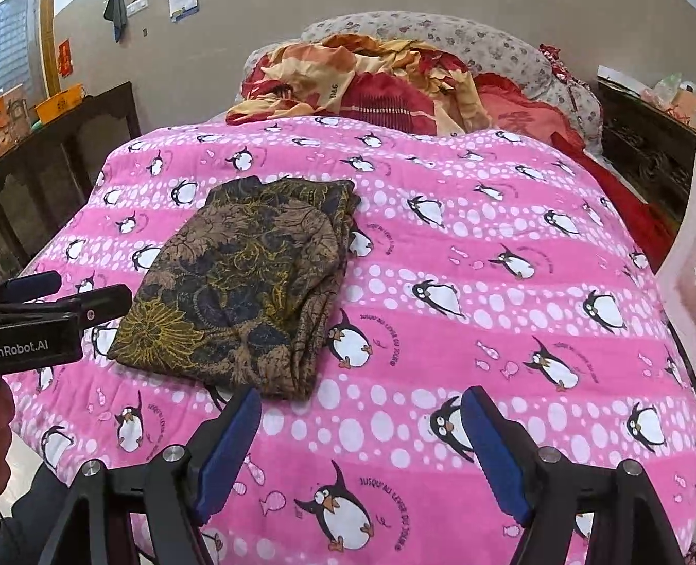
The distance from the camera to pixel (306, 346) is 250 mm.
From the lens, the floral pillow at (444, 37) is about 779 mm away.
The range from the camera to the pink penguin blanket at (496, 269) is 337 mm.
